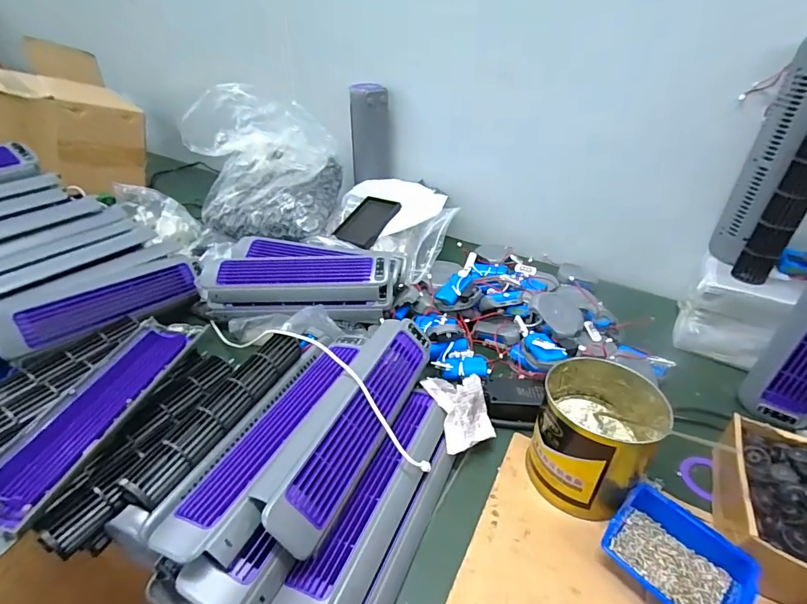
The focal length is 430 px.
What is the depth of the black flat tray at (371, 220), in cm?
85.6
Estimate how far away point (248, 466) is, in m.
0.438
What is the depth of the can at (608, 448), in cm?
47.6
